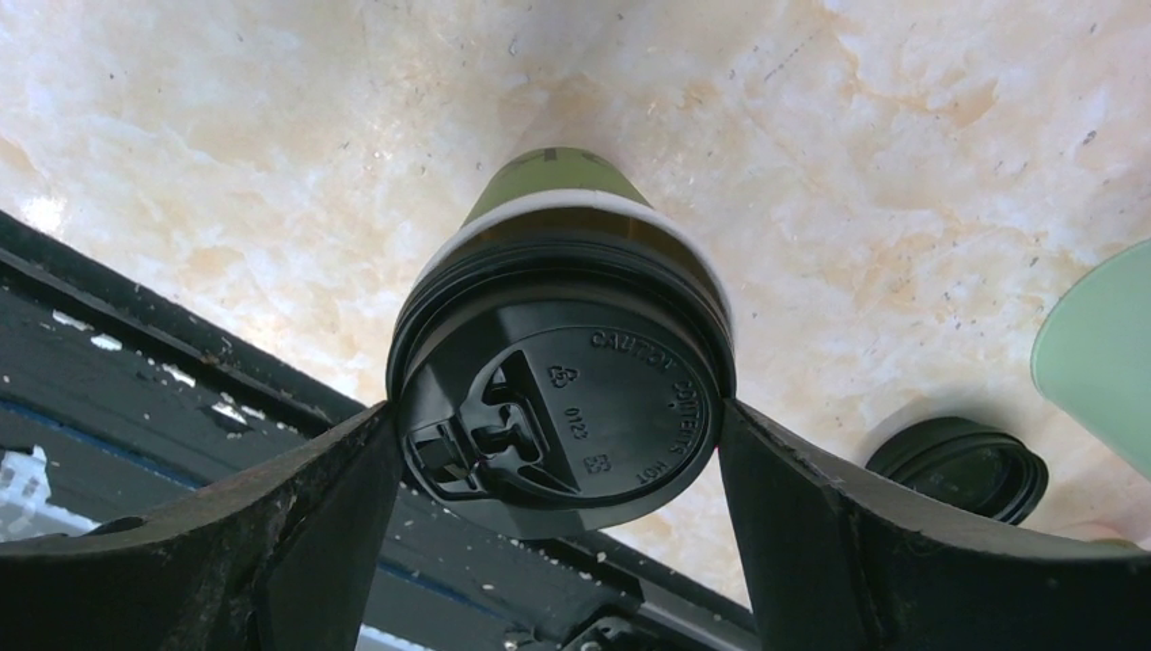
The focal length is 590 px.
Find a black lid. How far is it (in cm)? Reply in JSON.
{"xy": [961, 461], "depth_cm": 30.6}
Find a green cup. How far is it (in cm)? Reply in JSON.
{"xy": [1093, 342], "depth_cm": 27.0}
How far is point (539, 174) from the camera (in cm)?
17.9
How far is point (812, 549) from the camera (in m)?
0.092
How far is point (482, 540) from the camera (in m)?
0.346
